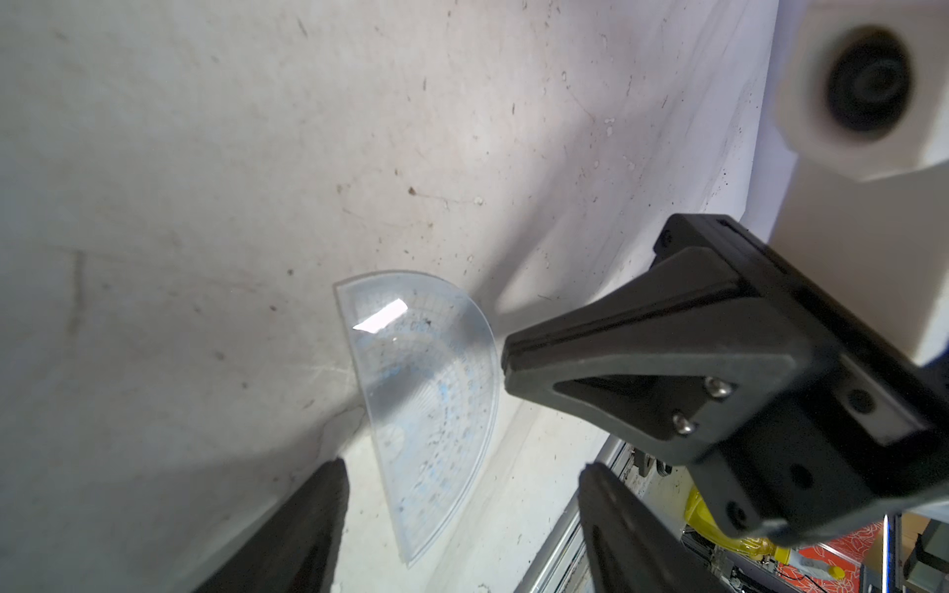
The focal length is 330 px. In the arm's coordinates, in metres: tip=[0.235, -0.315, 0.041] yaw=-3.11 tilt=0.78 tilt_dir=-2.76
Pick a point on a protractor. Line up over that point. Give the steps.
Protractor: pixel (425, 410)
Going straight down, the gripper lands at: (412, 434)
Error right in the image ~ 0.005 m
Error up in the image ~ 0.007 m
Image right, in the arm's axes = (cos(yaw), sin(yaw)) = (cos(-3.11), sin(-3.11)) = (-1.000, -0.032)
Image up, in the arm's axes = (-sin(yaw), cos(yaw)) = (0.032, -1.000)
Move = error right * image right + error up * image up = 0.005 * (-1.000, -0.032) + 0.007 * (0.032, -1.000) = (-0.005, -0.007) m
New position = tip + move = (0.235, -0.315) + (-0.005, -0.007) = (0.230, -0.322) m
Distance to move = sqrt((-0.005)**2 + (-0.007)**2) = 0.009 m
Lined up before the move (within 0.02 m)? 0.009 < 0.02, so yes
